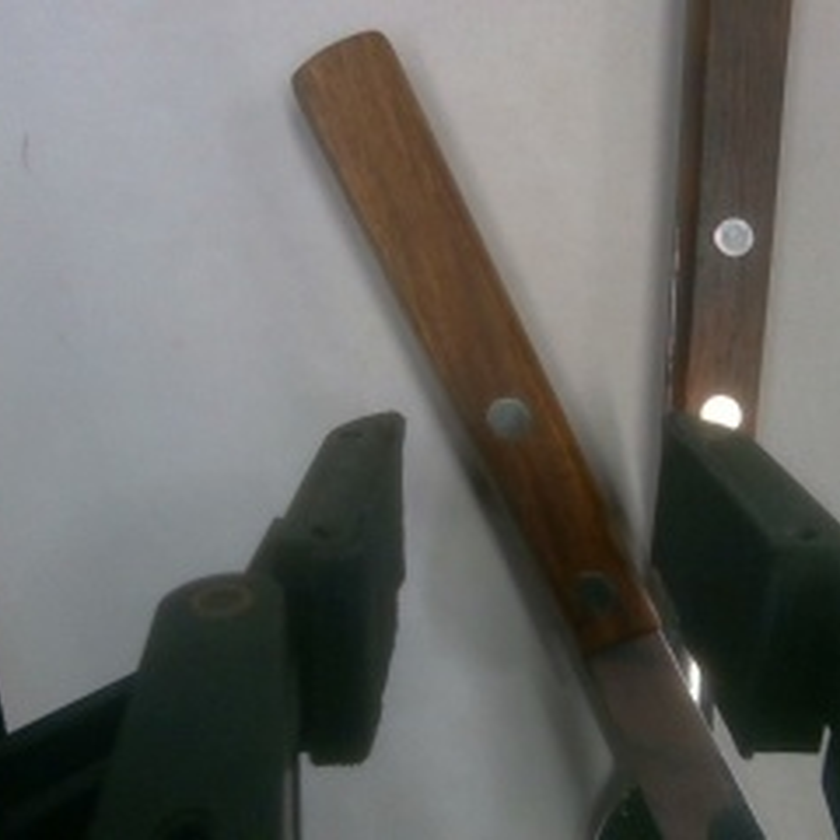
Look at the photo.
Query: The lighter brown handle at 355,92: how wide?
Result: 0.5 in.
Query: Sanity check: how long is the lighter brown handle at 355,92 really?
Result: 3.6 in.
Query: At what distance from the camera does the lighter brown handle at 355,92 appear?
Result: 4.4 in.
